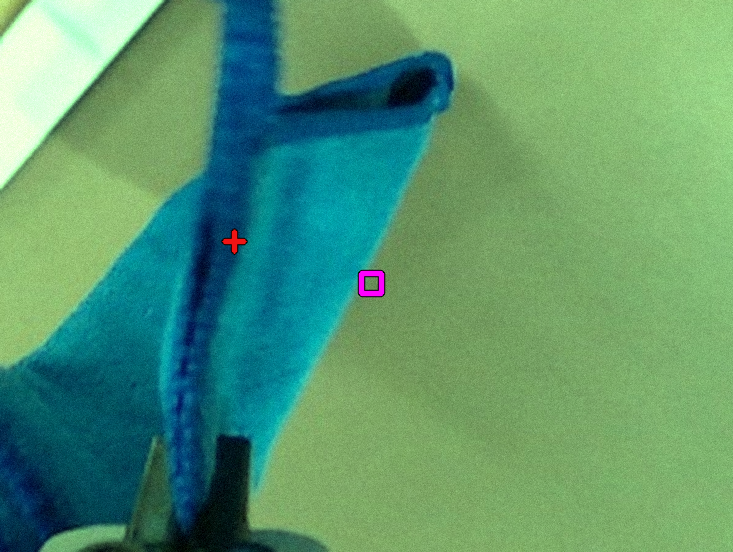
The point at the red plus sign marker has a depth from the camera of 13.8 centimeters.
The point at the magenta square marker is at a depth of 44.1 centimeters.
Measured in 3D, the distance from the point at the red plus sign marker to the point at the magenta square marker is 30.4 centimeters.
